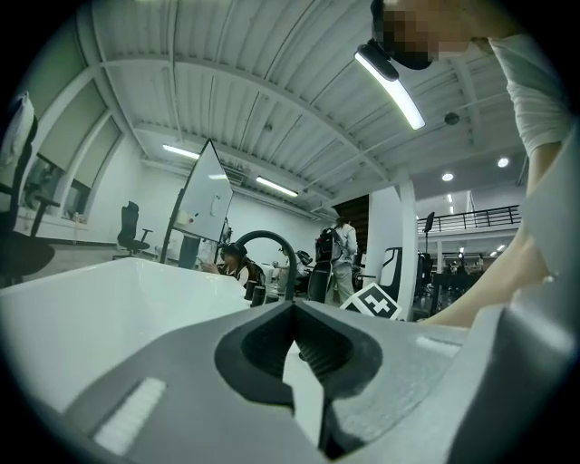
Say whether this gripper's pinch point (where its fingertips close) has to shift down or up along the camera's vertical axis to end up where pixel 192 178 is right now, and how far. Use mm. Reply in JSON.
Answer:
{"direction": "up", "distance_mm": 495}

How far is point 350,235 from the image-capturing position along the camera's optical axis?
4.890 ft

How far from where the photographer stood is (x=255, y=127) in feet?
6.67

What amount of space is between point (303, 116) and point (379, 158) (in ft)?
5.22

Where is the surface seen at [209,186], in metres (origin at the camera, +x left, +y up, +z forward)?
(0.864, 0.488, 1.276)

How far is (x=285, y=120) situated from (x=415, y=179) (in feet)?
8.83

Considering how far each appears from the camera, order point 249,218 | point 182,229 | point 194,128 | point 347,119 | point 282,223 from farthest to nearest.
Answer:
point 282,223 → point 249,218 → point 194,128 → point 347,119 → point 182,229

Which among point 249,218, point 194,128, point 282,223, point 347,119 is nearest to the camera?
point 347,119

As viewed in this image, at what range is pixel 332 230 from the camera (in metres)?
1.55

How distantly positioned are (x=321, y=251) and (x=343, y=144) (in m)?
1.93

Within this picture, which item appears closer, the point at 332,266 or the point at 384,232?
the point at 332,266

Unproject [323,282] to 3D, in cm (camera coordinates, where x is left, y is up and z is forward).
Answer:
(-33.1, -53.0, 138.6)

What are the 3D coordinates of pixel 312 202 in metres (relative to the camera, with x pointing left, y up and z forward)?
(-0.674, 0.997, 4.452)

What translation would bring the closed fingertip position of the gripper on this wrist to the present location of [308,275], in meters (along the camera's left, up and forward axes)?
(-0.355, -0.876, 2.783)

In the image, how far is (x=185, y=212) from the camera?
3.073 feet

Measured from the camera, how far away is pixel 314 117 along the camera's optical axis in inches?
60.22

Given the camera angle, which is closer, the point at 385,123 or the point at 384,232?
the point at 385,123

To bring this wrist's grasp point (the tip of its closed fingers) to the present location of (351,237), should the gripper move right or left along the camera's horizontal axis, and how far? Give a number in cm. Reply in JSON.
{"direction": "right", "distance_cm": 66.4}

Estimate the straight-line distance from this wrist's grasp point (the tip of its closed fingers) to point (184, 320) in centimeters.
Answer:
43.0

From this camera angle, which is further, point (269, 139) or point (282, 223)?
point (282, 223)

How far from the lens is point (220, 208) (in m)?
1.74

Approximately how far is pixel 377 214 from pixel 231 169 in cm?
364.1

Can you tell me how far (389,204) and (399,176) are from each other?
68.5 cm

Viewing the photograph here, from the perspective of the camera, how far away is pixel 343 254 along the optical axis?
4.865 feet

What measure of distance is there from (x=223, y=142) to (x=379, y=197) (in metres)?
3.68

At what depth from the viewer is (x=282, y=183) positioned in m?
3.70

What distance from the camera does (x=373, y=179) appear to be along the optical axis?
103.80 inches
